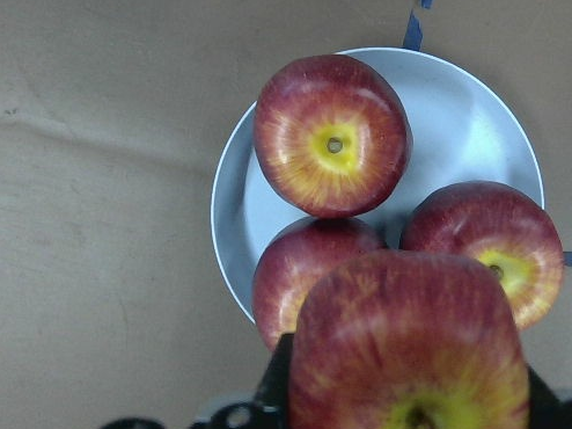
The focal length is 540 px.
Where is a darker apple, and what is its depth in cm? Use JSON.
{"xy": [332, 133], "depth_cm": 23.8}
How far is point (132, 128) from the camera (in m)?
0.306
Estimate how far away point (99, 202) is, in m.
0.310
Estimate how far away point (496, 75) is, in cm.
30.7
